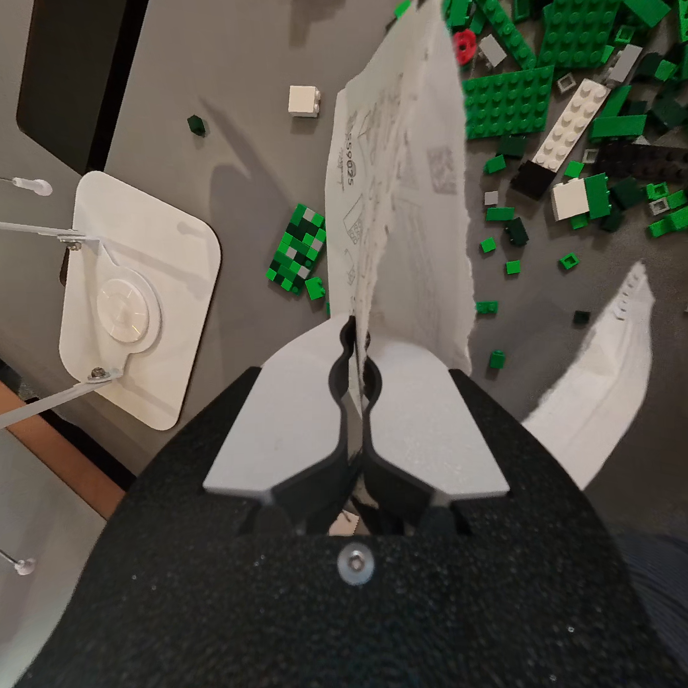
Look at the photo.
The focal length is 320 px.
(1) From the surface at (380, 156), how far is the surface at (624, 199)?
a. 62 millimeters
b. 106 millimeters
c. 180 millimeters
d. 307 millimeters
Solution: c
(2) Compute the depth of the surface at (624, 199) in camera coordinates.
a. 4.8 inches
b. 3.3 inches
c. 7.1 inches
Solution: c
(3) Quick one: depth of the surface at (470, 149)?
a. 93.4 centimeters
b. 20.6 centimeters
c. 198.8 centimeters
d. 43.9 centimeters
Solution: b
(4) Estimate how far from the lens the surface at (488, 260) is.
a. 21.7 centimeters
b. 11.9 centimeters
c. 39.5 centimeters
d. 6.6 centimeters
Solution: a
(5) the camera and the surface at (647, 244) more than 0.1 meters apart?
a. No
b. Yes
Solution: b
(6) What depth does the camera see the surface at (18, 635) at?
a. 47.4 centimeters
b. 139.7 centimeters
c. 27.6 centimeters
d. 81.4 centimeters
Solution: a
